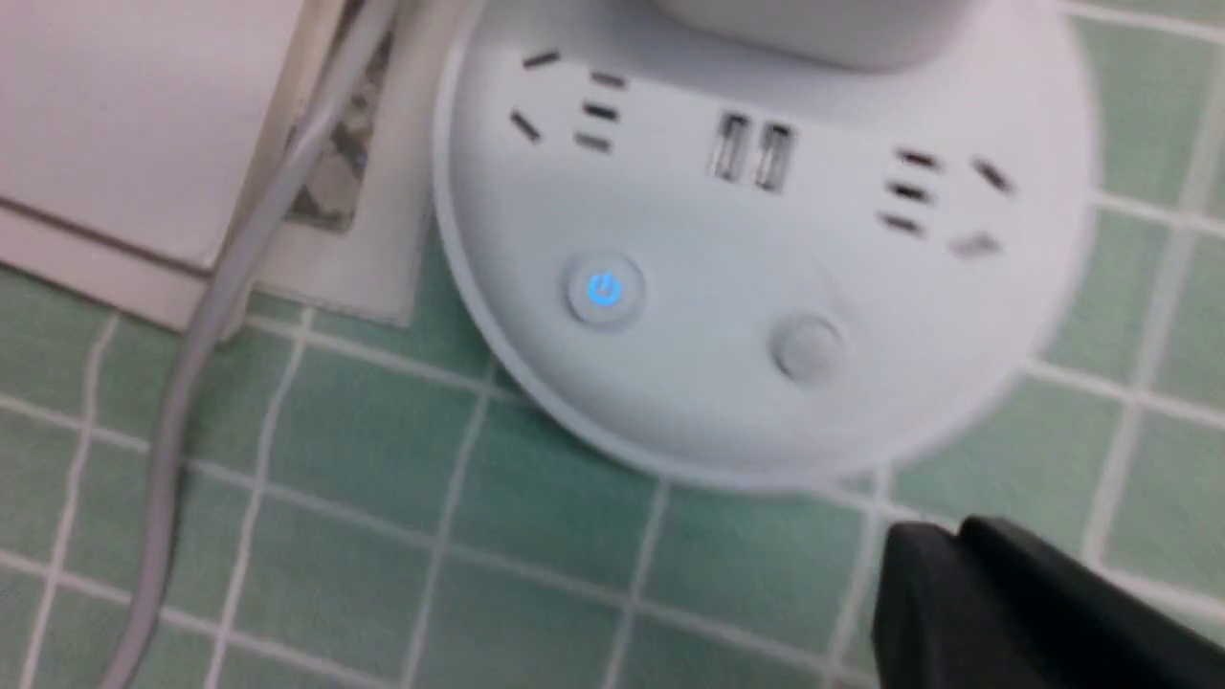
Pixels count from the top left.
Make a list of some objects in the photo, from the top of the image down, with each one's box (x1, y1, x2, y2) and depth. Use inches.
- gray cable: [97, 0, 398, 689], 7.0 in
- white round power strip: [434, 0, 1098, 491], 6.8 in

